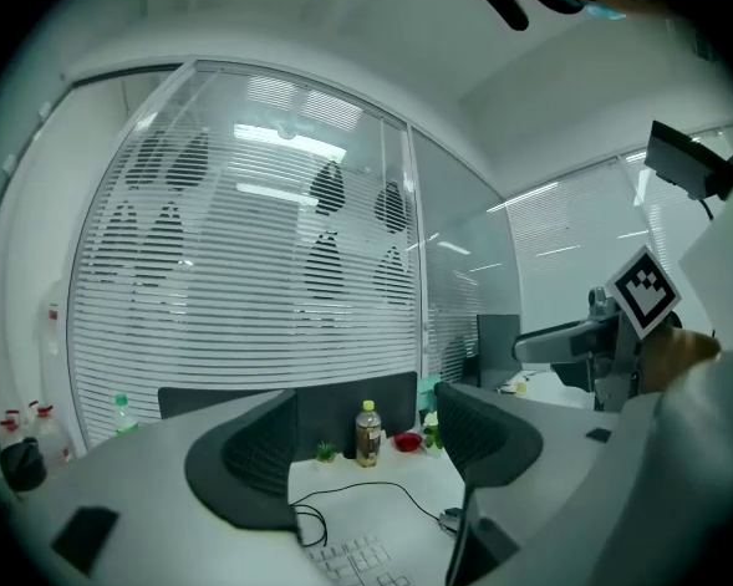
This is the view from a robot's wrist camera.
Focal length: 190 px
The surface at (311, 434) and the surface at (444, 263): which of them is farther from the lens?
As for the surface at (311, 434) and the surface at (444, 263), the farther away is the surface at (444, 263).

Between the surface at (431, 130) and the surface at (517, 321), what's the distance, in cm?
Measured in 3D, the distance from the surface at (431, 130) to the surface at (517, 321) is 138.8 centimetres.

Of the surface at (341, 207) and the surface at (517, 321), which sits deeper in the scene?
Between the surface at (341, 207) and the surface at (517, 321), the greater distance from the camera belongs to the surface at (517, 321).

Quick one: depth of the surface at (388, 409), in cm?
The distance between the camera and the surface at (388, 409) comes out to 56.7 centimetres.

which is nearer, the surface at (431, 130) or the surface at (215, 173)
Between the surface at (431, 130) and the surface at (215, 173), the one more in the foreground is the surface at (215, 173).

Estimate the distance that separates the surface at (341, 207) and the surface at (388, 409). [cm]
Measured in 3D, the distance from the surface at (341, 207) to the surface at (388, 409) is 75.3 centimetres.

How far would I have to move to get from the surface at (215, 173) to the surface at (311, 434) in a straight line, in cm?
Measured in 3D, the distance from the surface at (215, 173) to the surface at (311, 434) is 87.3 centimetres.

